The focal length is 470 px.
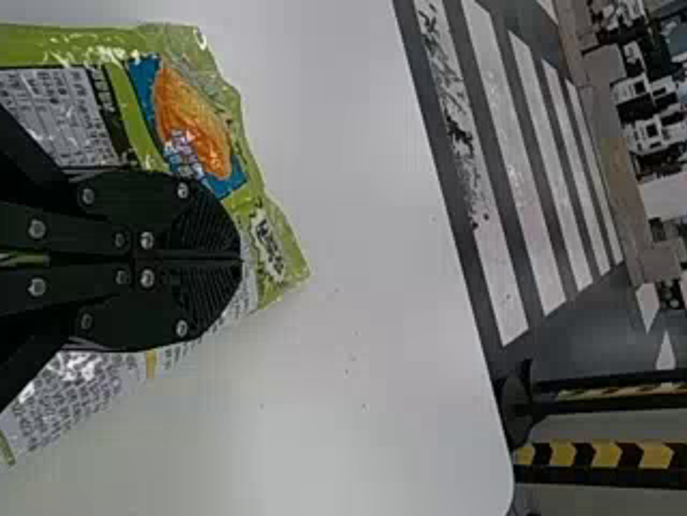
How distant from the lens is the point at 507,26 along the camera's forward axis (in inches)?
148.26

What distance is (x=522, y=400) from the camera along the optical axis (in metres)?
2.253

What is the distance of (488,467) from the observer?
1.528ft

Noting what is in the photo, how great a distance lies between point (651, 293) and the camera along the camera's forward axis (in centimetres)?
658.9

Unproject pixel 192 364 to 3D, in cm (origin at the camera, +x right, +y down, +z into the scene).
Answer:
(-8.3, 5.9, 26.5)

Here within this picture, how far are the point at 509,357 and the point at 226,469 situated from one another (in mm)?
2342

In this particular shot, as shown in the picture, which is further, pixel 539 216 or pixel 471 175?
pixel 539 216

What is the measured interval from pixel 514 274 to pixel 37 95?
2704 millimetres

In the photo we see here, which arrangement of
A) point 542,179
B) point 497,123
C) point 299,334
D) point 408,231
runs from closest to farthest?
1. point 299,334
2. point 408,231
3. point 497,123
4. point 542,179

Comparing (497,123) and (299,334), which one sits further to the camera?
(497,123)

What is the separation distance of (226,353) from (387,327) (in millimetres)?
156

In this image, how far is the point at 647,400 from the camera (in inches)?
70.20

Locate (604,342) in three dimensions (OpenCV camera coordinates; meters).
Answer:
(2.265, 0.738, 3.852)

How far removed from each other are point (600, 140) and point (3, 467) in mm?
6875

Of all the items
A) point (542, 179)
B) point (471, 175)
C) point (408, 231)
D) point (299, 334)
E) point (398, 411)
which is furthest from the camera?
point (542, 179)

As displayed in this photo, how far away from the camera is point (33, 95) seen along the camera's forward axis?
0.203 meters

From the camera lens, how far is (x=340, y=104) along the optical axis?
0.419 meters

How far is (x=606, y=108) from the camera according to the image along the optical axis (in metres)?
6.509

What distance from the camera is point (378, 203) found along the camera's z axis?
0.428m

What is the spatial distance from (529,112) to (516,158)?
0.769 meters

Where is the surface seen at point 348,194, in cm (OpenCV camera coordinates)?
(0.5, -5.4, 39.9)

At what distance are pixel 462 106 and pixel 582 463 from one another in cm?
193.7

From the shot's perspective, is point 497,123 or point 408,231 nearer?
point 408,231
